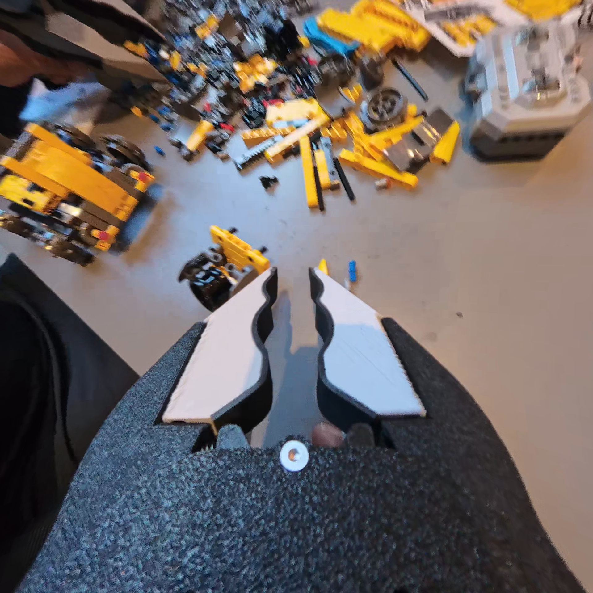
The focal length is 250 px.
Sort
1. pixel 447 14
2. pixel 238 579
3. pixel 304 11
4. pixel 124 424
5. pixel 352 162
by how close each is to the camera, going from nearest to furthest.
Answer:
pixel 238 579 → pixel 124 424 → pixel 352 162 → pixel 447 14 → pixel 304 11

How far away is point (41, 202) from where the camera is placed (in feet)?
0.749

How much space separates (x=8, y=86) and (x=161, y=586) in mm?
482

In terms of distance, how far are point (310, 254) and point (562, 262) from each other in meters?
0.172

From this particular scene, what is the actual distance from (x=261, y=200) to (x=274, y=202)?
13 mm

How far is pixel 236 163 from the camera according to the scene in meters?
0.242

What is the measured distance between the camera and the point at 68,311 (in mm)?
365

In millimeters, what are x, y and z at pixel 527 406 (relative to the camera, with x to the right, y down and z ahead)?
(138, 65, 148)

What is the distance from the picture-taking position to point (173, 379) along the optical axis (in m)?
0.072

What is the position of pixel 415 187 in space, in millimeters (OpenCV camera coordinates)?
(98, -89, 205)

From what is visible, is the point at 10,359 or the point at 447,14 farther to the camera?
the point at 10,359

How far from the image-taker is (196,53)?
302mm

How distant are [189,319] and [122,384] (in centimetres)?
19.3

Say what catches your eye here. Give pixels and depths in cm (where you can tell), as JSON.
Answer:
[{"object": "yellow toy vehicle", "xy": [64, 189], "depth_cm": 20.1}, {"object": "small light grey pin", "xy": [346, 283]}, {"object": "small yellow wedge", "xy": [322, 266]}, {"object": "grey block", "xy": [529, 90], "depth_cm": 16.8}]

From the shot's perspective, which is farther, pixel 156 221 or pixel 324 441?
pixel 156 221

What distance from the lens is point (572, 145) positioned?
0.190 meters

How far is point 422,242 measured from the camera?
0.191m

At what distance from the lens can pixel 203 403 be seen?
0.065m
